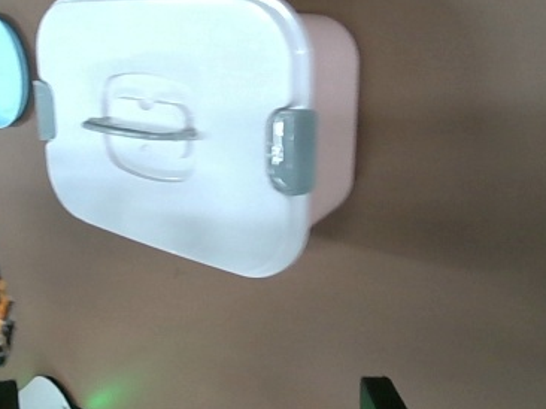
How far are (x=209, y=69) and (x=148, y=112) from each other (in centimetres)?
8.7

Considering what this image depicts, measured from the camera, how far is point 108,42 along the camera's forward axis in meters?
0.517

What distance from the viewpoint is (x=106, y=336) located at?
921mm

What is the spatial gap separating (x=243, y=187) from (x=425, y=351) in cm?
26.5

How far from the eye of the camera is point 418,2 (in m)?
0.504

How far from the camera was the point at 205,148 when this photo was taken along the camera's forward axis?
19.00 inches

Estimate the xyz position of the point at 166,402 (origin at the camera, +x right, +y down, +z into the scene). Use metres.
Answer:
(-0.161, 0.297, 0.870)

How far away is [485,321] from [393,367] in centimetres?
11.6

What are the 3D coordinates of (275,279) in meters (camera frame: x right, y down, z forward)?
(0.001, 0.087, 0.681)

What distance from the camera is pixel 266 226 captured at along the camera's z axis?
46.5 cm

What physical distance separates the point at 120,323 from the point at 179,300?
154 millimetres

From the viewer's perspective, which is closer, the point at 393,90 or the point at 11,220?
the point at 393,90

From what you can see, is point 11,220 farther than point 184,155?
Yes

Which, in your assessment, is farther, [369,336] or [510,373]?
[369,336]

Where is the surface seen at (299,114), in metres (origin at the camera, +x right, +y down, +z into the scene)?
(0.018, -0.066, 0.421)

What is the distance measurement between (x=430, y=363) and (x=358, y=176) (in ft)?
0.650

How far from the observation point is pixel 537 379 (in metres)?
0.534

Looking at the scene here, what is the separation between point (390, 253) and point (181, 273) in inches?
12.19

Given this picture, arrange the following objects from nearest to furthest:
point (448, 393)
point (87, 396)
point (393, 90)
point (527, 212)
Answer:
point (527, 212), point (393, 90), point (448, 393), point (87, 396)

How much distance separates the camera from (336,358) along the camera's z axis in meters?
0.658

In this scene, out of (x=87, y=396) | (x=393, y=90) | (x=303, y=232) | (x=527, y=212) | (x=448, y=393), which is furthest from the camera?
(x=87, y=396)

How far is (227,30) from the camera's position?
0.435 meters

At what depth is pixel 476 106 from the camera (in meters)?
0.501
